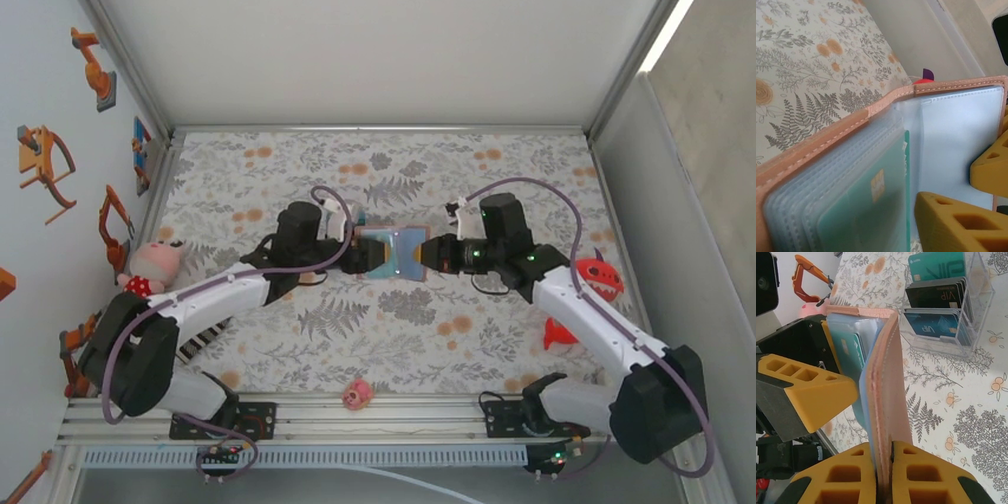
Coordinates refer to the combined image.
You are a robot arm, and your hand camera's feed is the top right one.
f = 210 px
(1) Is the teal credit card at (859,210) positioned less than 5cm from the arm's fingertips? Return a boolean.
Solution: True
